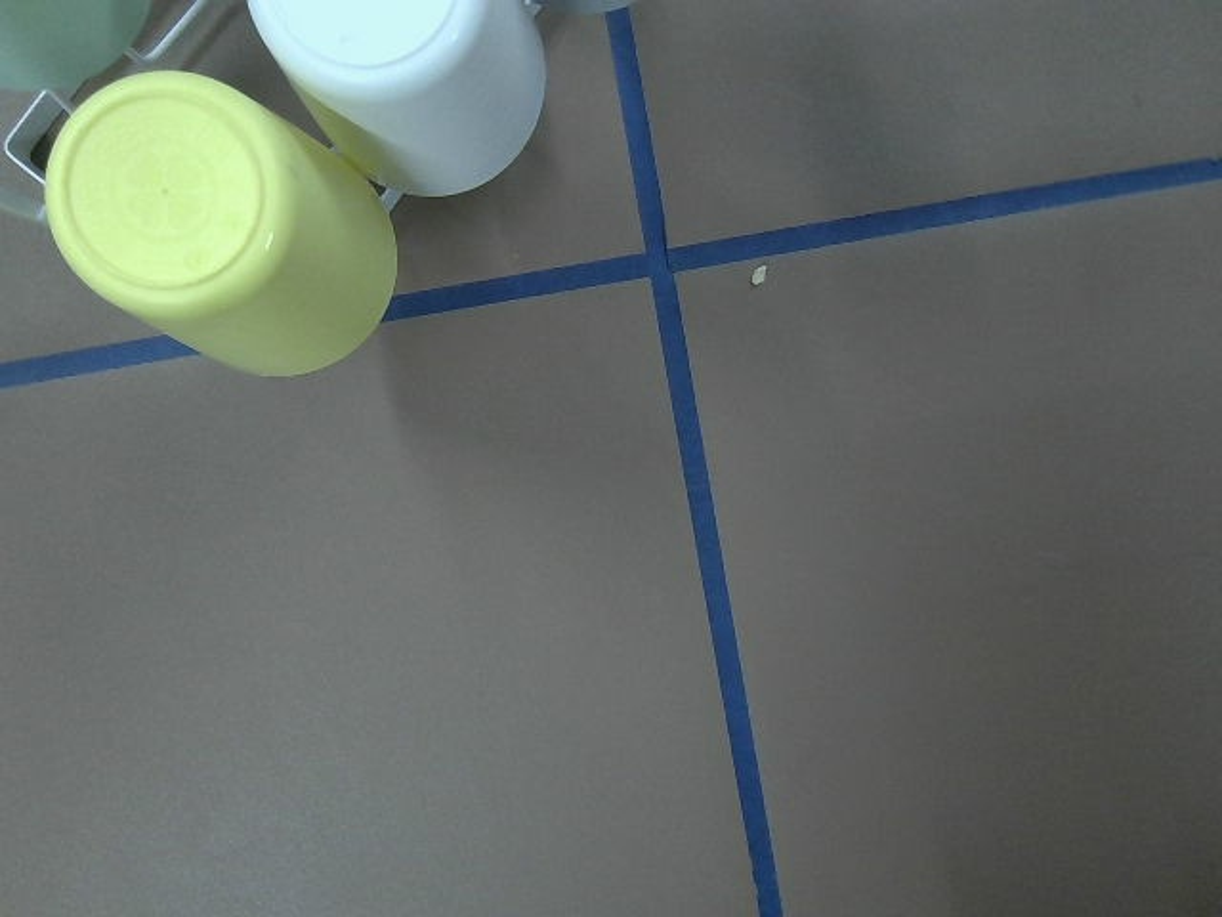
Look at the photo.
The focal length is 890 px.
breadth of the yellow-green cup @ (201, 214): 58 millimetres.
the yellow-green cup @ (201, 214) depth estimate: 203 millimetres.
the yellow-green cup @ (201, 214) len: 97 millimetres.
